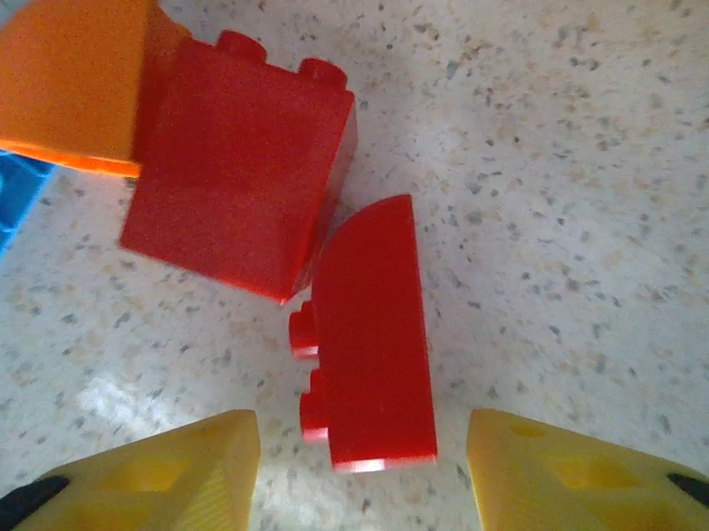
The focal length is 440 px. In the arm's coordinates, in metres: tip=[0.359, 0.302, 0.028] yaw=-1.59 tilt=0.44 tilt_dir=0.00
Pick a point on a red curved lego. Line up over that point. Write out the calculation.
Red curved lego: at (371, 333)
Spot straight below the gripper: (362, 430)
Gap right in the image ≈ 0.002 m
Gap up in the image ≈ 0.024 m
Image right, in the arm's axes = (cos(yaw), sin(yaw)) = (cos(-1.59), sin(-1.59)) = (-0.019, -1.000)
Image up, in the arm's axes = (-sin(yaw), cos(yaw)) = (1.000, -0.019)
Move = gap right × image right + gap up × image up = 0.002 × (-0.019, -1.000) + 0.024 × (1.000, -0.019) = (0.024, -0.002) m
Goal = tip + move = (0.359, 0.302) + (0.024, -0.002) = (0.383, 0.300) m
Distance to move = √(0.024² + (-0.002)²) = 0.024 m
Lined up before the move (within 0.02 m)? 0.024 ≥ 0.02, so no
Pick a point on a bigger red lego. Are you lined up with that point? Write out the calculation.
Bigger red lego: at (238, 178)
Spot straight below the gripper: (362, 430)
Gap right in the image ≈ -0.021 m
Gap up in the image ≈ 0.052 m
Image right, in the arm's axes = (cos(yaw), sin(yaw)) = (cos(-1.59), sin(-1.59)) = (-0.019, -1.000)
Image up, in the arm's axes = (-sin(yaw), cos(yaw)) = (1.000, -0.019)
Move = gap right × image right + gap up × image up = -0.021 × (-0.019, -1.000) + 0.052 × (1.000, -0.019) = (0.052, 0.020) m
Goal = tip + move = (0.359, 0.302) + (0.052, 0.020) = (0.411, 0.322) m
Distance to move = √(0.052² + 0.020²) = 0.056 m
Lined up (within 0.02 m)? 0.056 ≥ 0.02, so no
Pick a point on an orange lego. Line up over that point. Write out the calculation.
Orange lego: at (72, 77)
Spot straight below the gripper: (362, 430)
Gap right in the image ≈ -0.049 m
Gap up in the image ≈ 0.069 m
Image right, in the arm's axes = (cos(yaw), sin(yaw)) = (cos(-1.59), sin(-1.59)) = (-0.019, -1.000)
Image up, in the arm's axes = (-sin(yaw), cos(yaw)) = (1.000, -0.019)
Move = gap right × image right + gap up × image up = -0.049 × (-0.019, -1.000) + 0.069 × (1.000, -0.019) = (0.070, 0.048) m
Goal = tip + move = (0.359, 0.302) + (0.070, 0.048) = (0.429, 0.350) m
Distance to move = √(0.070² + 0.048²) = 0.085 m
Lined up before the move (within 0.02 m)? 0.085 ≥ 0.02, so no
